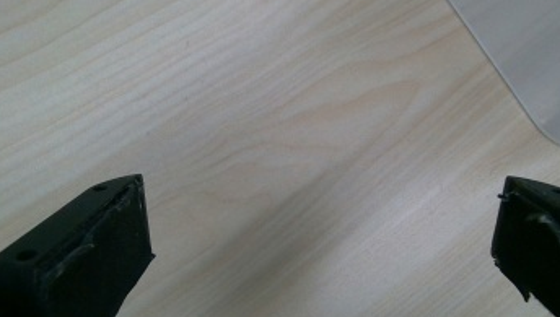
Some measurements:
Q: How far is pixel (87,124) from where the picture was taken? A rough figure will do. Don't use digits.
A: six inches
Q: Hey, which is nearer the camera, pixel (520,247) or pixel (64,147)?
A: pixel (520,247)
Q: what depth is pixel (329,106) at
A rough figure will do. Don't use digits.
A: seven inches
Q: Which of pixel (396,130) and pixel (72,316) is at the front, depth-wise?
A: pixel (72,316)
